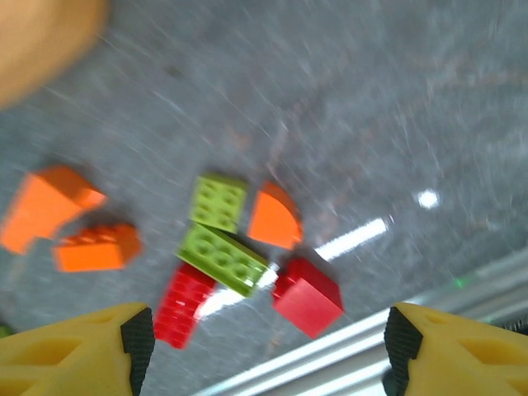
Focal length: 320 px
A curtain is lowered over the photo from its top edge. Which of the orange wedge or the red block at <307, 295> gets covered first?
the orange wedge

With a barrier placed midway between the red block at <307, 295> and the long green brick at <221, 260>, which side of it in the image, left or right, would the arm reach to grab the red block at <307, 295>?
right

